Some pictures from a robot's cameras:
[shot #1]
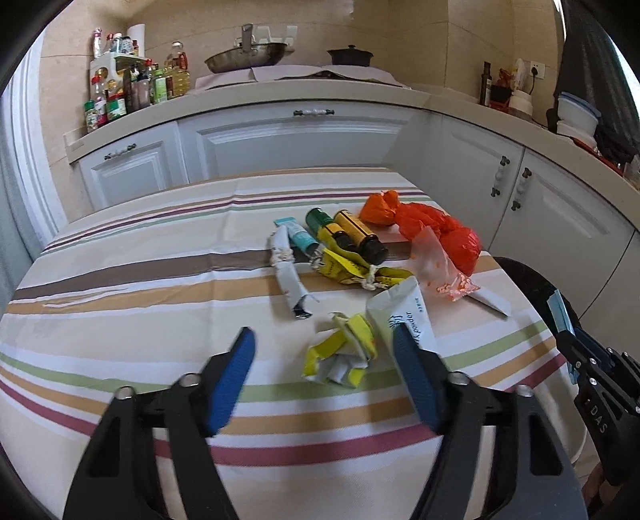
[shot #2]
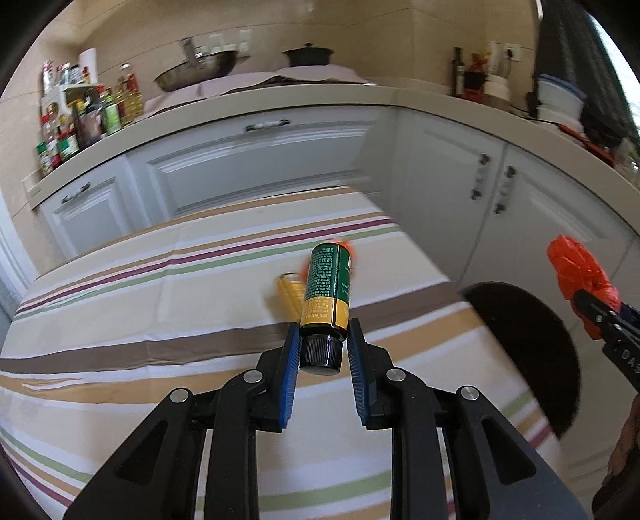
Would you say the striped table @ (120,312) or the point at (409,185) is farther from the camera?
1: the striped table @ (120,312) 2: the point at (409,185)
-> 2
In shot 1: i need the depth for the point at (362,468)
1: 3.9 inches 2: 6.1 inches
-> 1
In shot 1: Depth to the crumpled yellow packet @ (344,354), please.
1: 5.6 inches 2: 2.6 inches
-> 1
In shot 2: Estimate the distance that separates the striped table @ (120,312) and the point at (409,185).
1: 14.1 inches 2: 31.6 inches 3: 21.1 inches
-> 2
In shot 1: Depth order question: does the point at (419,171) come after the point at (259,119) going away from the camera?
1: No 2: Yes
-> 2
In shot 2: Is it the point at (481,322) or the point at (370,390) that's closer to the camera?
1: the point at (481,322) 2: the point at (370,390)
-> 2
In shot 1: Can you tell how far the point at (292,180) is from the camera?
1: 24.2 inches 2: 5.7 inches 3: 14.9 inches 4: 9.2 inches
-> 3
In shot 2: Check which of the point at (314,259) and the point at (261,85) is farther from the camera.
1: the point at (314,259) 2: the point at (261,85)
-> 2
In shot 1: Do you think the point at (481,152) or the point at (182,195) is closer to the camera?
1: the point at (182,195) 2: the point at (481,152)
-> 1
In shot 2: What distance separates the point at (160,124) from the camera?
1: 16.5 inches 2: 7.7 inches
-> 1
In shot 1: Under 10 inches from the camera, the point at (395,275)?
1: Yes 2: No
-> 1
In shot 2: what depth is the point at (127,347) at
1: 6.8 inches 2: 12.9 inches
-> 1
